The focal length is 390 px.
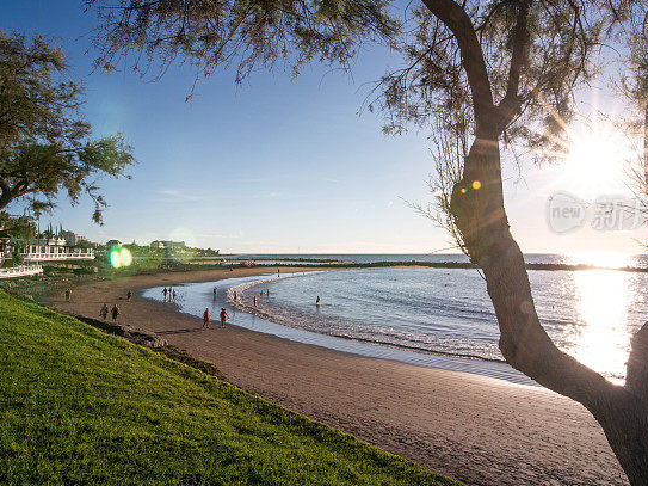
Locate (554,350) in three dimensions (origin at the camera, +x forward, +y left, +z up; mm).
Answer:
(3462, -2028, -928)

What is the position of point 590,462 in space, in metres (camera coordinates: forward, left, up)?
(10.62, -7.05, -5.74)

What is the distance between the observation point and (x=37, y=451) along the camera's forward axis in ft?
16.1

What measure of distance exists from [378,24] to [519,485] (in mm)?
9877

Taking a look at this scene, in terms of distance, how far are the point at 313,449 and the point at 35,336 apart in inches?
313

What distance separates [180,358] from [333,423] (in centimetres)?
619

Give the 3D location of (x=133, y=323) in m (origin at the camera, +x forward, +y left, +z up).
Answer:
(28.90, 13.46, -5.53)

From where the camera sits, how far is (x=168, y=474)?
16.5 feet

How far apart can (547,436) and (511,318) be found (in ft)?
38.7

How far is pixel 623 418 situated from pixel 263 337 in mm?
23799

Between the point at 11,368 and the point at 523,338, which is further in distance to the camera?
the point at 11,368

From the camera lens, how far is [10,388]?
6.59 m

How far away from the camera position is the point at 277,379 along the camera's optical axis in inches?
630

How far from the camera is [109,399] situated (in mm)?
7172

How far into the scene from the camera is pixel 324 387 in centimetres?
1547

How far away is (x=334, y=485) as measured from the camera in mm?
5731

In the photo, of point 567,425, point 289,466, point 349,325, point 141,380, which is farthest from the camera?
point 349,325

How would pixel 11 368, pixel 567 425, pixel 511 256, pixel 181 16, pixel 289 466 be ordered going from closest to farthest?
pixel 511 256 → pixel 181 16 → pixel 289 466 → pixel 11 368 → pixel 567 425

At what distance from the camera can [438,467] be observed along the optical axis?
30.6 ft

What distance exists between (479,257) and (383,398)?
1255 centimetres

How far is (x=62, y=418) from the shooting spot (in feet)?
19.4

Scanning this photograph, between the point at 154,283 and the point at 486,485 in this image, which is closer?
the point at 486,485

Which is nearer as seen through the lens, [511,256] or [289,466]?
[511,256]
